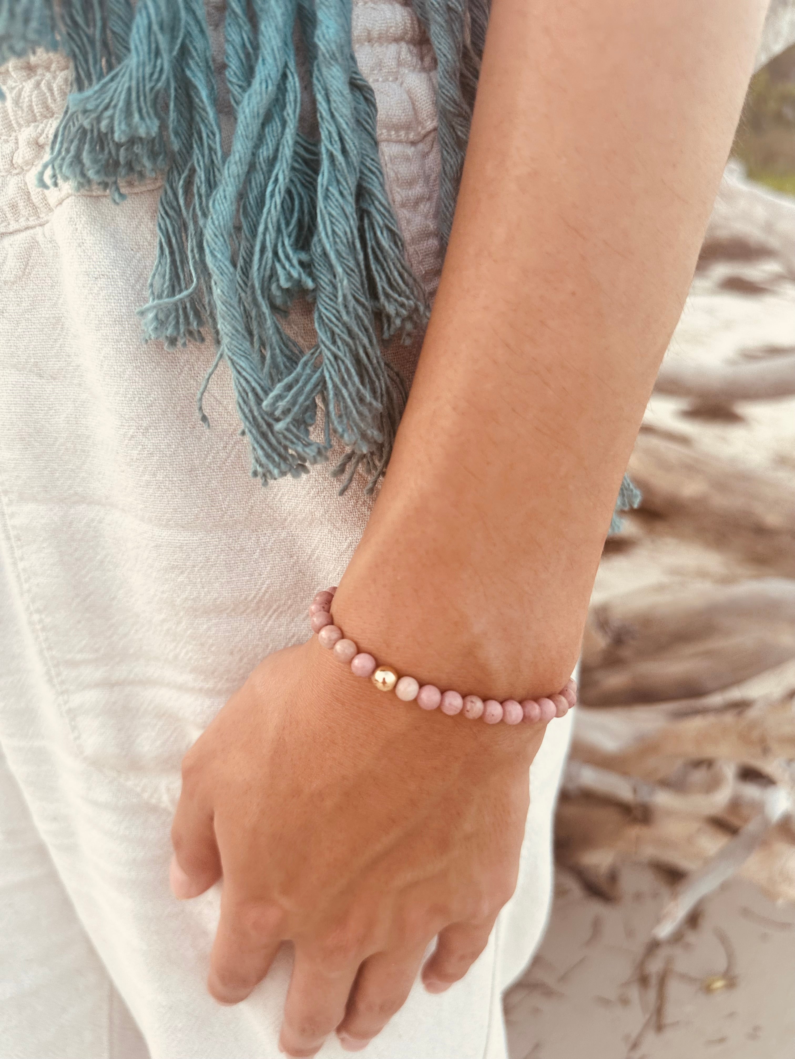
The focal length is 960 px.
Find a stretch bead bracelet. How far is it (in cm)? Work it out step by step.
Position in the image: (431, 691)
Opposite edges: (312, 630), (564, 715)
Apparent size = √((564 − 312)² + (715 − 630)²) = 266 px
Real size ≈ 6.0 cm
Distance = focal length × real size ÷ apparent size = 960 × 6.0 ÷ 266 = 21.7 cm
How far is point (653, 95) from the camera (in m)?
0.192
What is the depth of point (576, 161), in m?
0.195
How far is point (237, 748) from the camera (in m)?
0.235
